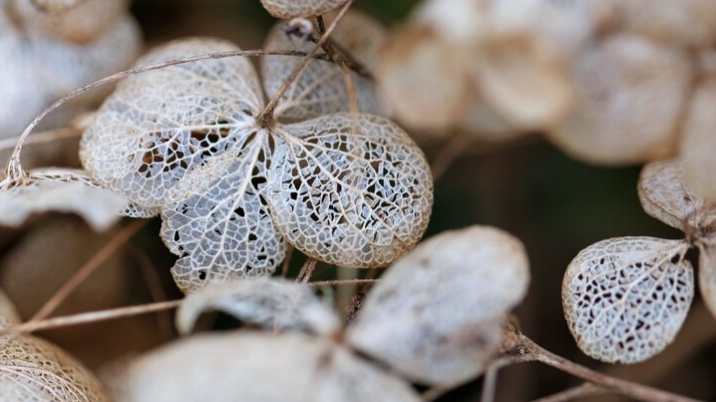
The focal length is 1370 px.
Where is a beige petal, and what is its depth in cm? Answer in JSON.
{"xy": [445, 306], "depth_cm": 12.1}
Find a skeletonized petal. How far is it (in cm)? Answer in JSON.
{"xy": [172, 121], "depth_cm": 13.8}
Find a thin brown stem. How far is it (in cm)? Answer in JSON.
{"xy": [117, 76], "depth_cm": 13.8}
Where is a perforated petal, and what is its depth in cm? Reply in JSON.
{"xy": [16, 211], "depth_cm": 12.6}
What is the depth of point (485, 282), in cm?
12.1
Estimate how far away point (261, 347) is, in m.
0.115
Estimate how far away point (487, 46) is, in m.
0.112
